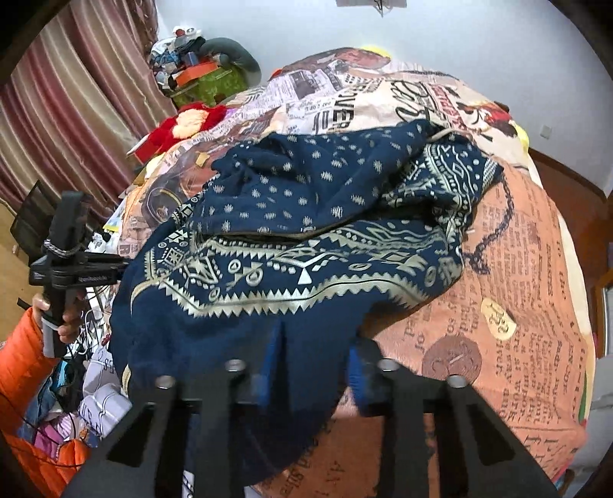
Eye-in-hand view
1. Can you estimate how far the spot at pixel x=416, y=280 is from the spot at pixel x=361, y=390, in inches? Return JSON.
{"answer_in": 3.1}
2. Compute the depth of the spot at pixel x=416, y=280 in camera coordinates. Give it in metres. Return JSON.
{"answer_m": 0.128}
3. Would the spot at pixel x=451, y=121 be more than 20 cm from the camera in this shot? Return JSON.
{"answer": true}
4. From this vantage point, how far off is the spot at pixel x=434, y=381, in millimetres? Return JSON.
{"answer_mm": 70}
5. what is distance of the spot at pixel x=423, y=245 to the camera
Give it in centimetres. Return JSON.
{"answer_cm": 16.1}
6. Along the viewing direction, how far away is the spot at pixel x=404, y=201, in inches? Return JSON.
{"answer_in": 7.9}
